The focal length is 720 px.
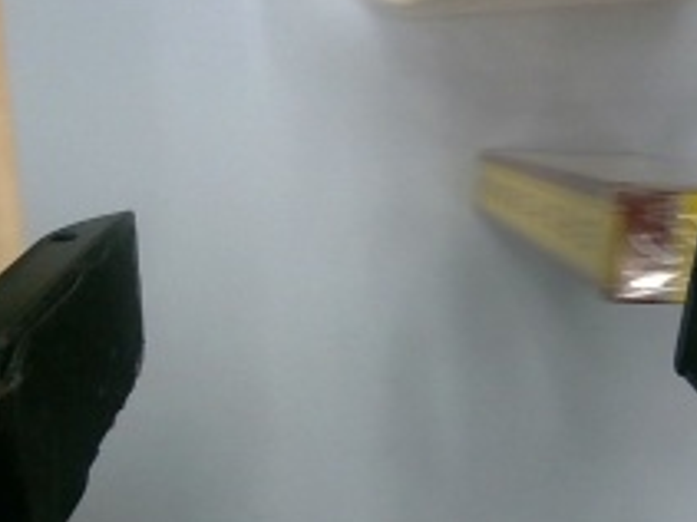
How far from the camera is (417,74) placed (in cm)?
25.2

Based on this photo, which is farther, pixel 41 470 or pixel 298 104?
pixel 298 104

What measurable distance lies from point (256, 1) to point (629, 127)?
0.141 metres

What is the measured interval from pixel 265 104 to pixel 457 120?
6.8cm

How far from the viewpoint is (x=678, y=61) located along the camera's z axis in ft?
0.835

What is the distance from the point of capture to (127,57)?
24.6 centimetres

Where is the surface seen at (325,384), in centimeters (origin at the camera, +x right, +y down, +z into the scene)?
(-0.9, 4.6, 27.3)

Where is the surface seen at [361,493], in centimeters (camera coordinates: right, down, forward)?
(0.5, 9.0, 28.2)

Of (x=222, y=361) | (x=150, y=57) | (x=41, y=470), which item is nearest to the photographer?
(x=41, y=470)

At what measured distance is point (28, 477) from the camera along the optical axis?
67mm

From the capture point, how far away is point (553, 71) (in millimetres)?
254

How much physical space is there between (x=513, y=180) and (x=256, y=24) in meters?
0.106

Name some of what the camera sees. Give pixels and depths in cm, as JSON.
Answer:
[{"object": "box", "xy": [682, 216], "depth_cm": 14.0}]

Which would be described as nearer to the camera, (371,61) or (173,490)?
(371,61)

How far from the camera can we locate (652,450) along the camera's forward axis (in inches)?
11.16

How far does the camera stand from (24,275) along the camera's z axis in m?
0.078

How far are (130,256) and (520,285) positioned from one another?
0.197 meters

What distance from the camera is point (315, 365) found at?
0.271 metres
